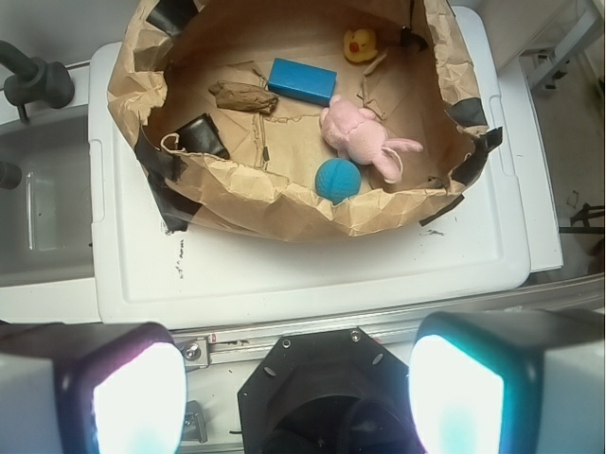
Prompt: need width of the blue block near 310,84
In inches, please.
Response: 1.3 inches.

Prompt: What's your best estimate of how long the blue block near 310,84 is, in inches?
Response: 2.4 inches.

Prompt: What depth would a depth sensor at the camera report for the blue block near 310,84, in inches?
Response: 11.5 inches.

